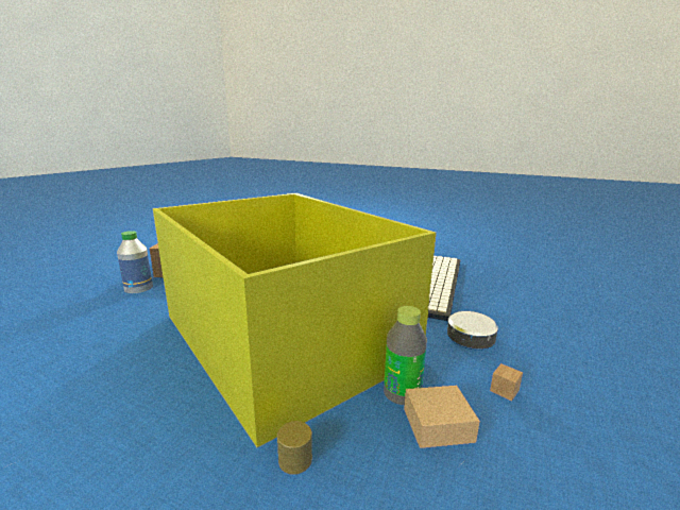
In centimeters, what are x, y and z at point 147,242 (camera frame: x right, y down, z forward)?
(-62.6, -4.0, 120.0)

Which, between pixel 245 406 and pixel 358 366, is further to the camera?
pixel 358 366

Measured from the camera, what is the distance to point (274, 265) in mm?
852

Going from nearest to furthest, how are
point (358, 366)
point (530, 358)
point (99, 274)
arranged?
point (358, 366), point (530, 358), point (99, 274)

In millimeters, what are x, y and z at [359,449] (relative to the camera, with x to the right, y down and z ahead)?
(24, 233, 443)

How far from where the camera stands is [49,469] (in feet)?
1.354

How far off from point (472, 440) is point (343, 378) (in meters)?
0.175

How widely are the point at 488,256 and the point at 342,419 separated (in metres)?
0.798

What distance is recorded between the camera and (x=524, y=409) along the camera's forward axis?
0.510 m

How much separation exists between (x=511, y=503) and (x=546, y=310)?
1.652ft

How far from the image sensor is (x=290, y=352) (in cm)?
43.5

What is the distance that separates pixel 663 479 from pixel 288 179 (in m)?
2.513

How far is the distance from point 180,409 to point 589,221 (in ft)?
5.550

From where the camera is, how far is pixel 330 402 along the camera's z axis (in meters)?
0.503

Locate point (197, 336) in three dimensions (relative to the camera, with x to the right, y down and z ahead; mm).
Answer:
(-225, 128, 582)

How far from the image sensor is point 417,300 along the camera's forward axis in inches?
22.07

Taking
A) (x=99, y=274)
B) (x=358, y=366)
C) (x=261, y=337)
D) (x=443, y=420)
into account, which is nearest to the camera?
(x=261, y=337)

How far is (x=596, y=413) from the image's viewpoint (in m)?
0.505

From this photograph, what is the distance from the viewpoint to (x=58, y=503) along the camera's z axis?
0.376m

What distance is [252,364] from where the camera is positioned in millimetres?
406

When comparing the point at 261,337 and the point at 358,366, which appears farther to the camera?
the point at 358,366

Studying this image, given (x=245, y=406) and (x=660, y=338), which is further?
(x=660, y=338)

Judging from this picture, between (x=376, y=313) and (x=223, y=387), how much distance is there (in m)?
0.235
